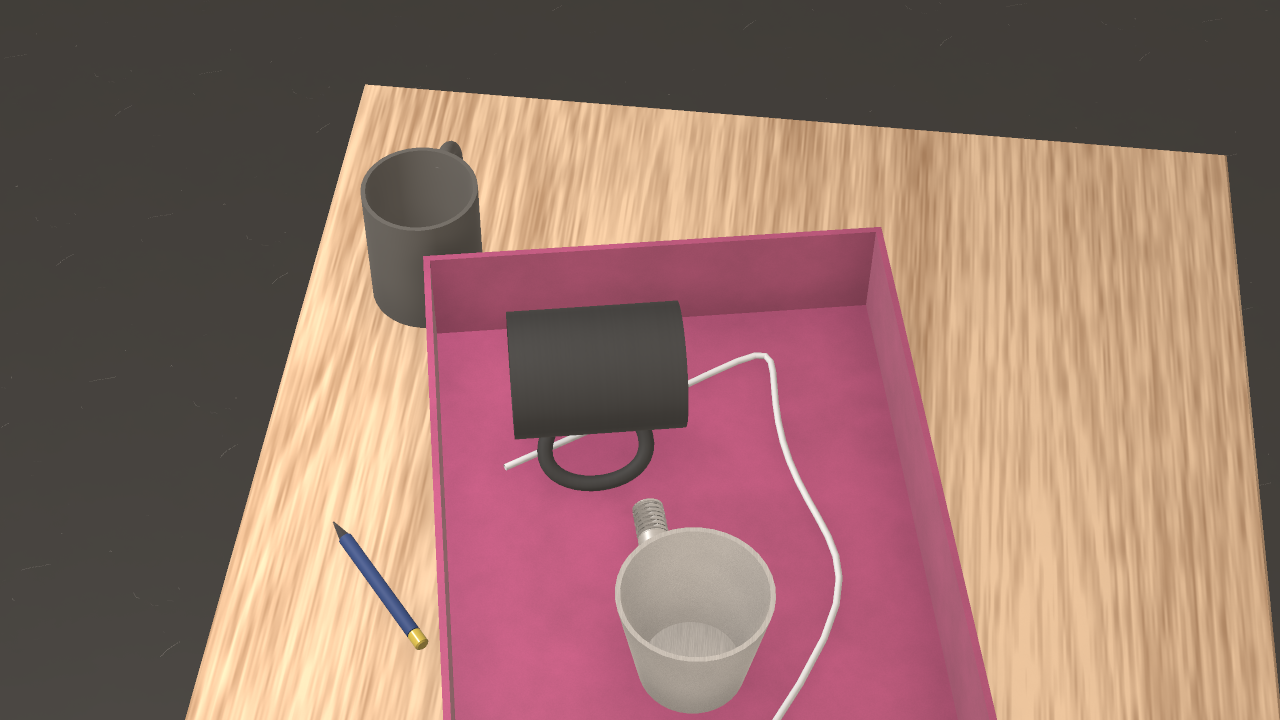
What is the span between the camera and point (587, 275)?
1.400 meters

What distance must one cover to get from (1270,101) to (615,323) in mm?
1407

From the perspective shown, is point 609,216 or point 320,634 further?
point 609,216

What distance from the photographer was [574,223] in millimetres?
1501

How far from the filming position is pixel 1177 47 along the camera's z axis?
2529 millimetres

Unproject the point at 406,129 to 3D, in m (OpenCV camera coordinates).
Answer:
(-0.171, -0.169, 1.561)

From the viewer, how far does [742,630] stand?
1.255 metres

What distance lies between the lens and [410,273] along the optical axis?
1.396m

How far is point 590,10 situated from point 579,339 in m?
1.325

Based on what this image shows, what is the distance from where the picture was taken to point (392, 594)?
128.8 centimetres

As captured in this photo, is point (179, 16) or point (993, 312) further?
point (179, 16)

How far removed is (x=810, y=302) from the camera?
4.734 ft

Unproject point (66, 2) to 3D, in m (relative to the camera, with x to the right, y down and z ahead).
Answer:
(-0.689, -0.430, 2.561)

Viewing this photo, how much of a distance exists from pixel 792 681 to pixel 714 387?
22.8cm

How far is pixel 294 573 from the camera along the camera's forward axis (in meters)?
1.307

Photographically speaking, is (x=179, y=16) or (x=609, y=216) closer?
(x=609, y=216)

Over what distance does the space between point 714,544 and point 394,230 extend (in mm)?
307
